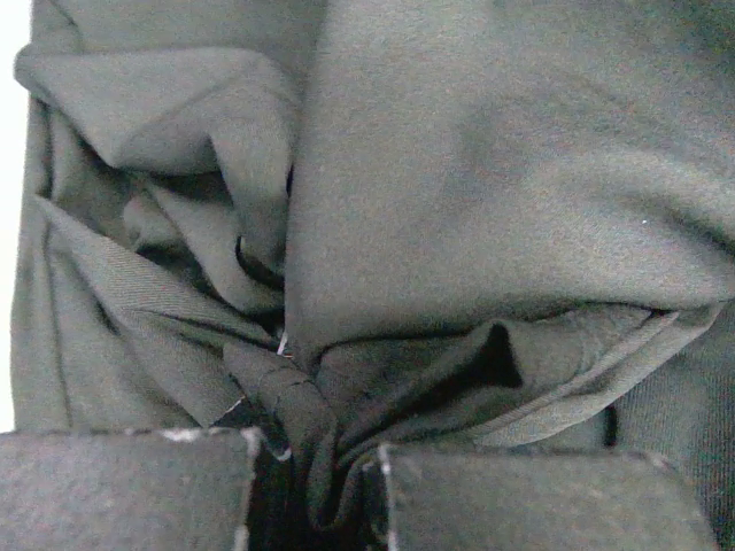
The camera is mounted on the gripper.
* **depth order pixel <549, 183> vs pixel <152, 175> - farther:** pixel <152, 175>
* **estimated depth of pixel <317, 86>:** 126 mm
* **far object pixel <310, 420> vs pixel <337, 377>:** pixel <337, 377>
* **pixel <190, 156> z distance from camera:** 155 mm
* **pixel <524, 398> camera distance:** 100 mm
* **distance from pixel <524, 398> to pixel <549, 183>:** 49 mm
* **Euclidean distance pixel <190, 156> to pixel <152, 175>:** 21 mm
